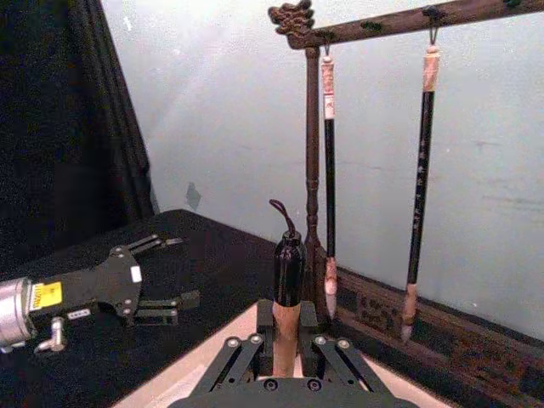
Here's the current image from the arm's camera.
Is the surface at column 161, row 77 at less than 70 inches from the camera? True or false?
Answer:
true
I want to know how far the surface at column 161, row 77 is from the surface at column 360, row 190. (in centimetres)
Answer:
52.1 centimetres
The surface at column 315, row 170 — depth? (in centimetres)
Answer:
32.6 centimetres
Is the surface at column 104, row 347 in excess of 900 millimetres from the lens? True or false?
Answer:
false
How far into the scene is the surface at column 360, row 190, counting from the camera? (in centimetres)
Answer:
48.7 centimetres
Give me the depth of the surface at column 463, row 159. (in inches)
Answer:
14.8 inches
